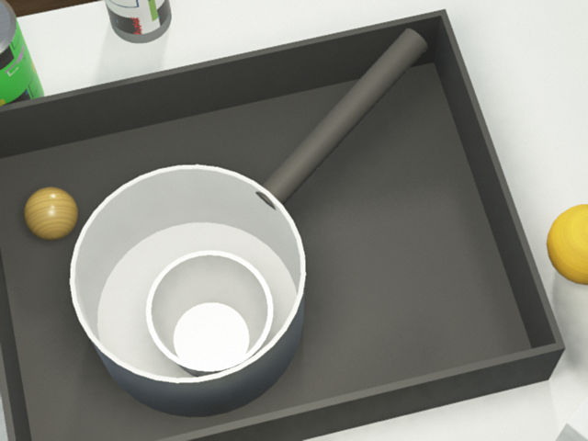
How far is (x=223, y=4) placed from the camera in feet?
3.764

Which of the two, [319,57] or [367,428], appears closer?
[367,428]

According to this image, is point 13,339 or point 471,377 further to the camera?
point 13,339

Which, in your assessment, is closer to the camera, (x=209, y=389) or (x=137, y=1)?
(x=209, y=389)

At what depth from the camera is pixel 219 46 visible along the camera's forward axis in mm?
1129

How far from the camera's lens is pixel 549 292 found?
1.027 meters

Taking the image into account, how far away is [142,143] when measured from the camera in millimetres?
1086

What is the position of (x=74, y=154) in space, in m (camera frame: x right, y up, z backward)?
(-0.183, 0.055, -1.083)

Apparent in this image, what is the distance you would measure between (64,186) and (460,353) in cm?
35.2

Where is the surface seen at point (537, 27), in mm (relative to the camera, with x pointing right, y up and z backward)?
(213, 169, -1132)

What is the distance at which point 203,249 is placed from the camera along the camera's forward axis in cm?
104.0

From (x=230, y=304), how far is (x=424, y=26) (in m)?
0.279

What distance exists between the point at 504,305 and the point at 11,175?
418 mm

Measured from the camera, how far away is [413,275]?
3.387 feet

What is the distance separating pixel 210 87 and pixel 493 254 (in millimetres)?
268

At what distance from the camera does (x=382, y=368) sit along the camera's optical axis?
39.37 inches

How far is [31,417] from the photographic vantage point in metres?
0.988
